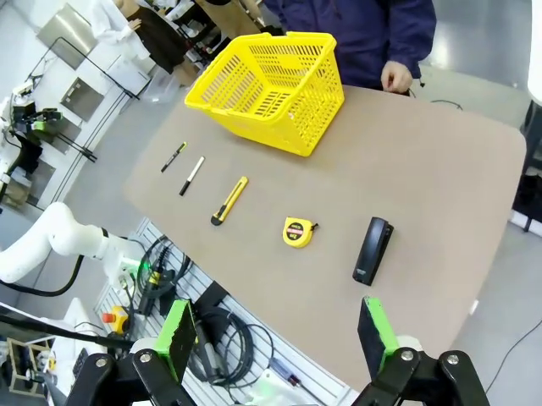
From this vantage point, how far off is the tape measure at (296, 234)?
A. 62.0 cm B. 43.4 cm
A
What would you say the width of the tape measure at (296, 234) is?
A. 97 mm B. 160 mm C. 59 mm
C
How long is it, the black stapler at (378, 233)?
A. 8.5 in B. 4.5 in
B
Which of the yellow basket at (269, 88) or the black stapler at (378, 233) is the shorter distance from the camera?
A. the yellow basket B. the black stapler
B
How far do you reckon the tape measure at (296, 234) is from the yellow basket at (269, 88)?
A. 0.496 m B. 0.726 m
A
